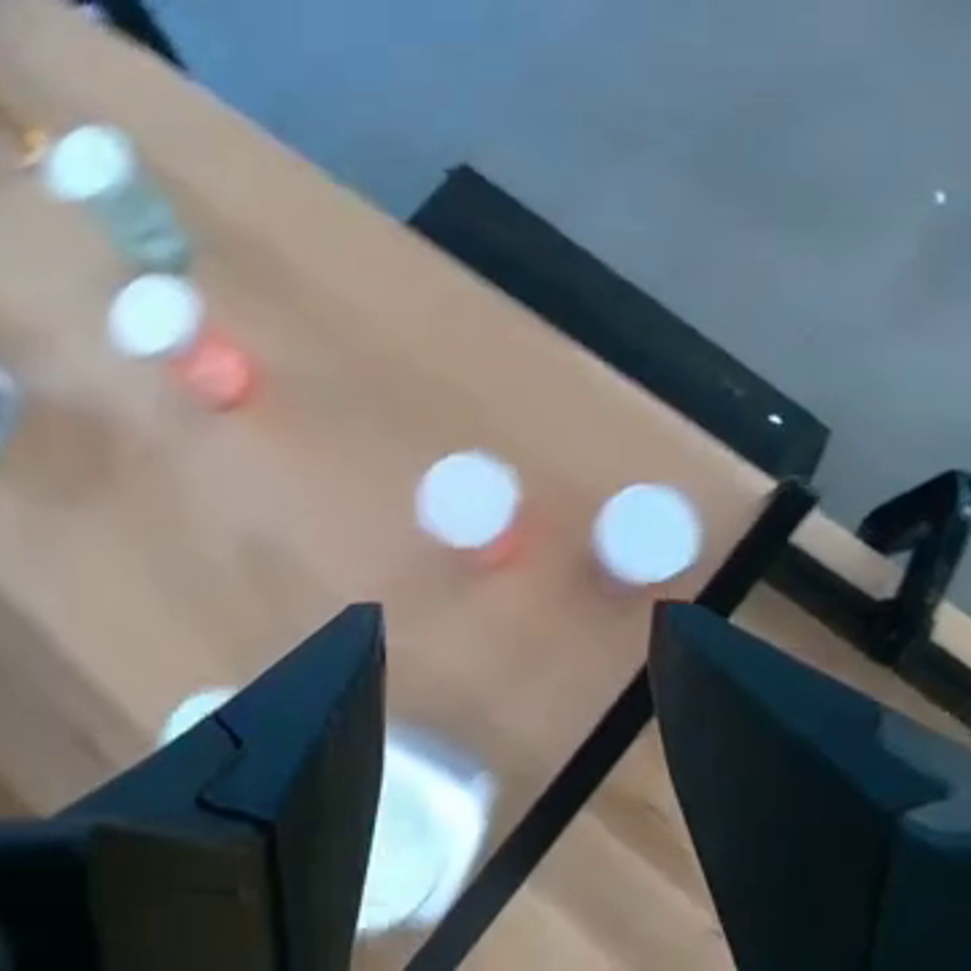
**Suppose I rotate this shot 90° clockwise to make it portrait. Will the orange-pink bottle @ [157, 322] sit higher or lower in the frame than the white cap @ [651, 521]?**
Higher.

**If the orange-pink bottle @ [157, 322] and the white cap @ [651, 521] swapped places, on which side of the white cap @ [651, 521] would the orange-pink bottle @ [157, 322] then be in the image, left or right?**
Right.

